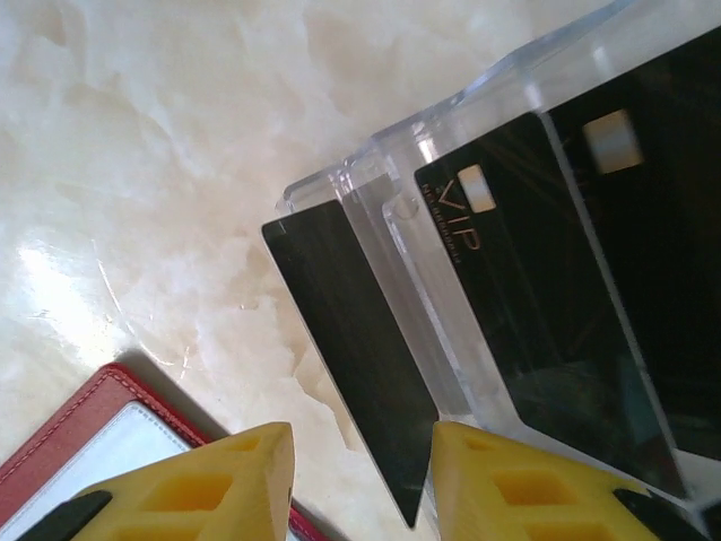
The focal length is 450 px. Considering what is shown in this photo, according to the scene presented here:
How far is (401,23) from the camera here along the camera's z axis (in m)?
0.148

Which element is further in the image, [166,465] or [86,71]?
[86,71]

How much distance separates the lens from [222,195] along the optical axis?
14.8 cm

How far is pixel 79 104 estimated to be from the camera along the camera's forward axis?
0.463 feet

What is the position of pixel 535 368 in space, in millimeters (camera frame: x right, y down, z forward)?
(46, 26, 118)

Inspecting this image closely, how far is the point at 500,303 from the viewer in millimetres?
118

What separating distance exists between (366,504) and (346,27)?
0.168 meters

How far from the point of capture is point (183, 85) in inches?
5.65

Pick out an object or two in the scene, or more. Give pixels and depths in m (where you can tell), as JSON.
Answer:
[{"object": "clear tray", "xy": [383, 209]}, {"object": "card holder", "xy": [67, 435], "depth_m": 0.145}]

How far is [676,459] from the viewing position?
0.089m

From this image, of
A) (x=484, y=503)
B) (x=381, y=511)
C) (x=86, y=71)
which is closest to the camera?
(x=484, y=503)

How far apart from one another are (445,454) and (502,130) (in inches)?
2.50

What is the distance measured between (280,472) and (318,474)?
8.5 cm

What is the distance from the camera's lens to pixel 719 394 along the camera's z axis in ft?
0.288

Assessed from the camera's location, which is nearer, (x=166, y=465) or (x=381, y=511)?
(x=166, y=465)

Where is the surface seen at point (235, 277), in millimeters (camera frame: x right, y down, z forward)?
(-42, 2, 151)

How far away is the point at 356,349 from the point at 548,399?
54mm

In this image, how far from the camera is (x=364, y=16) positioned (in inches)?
5.77
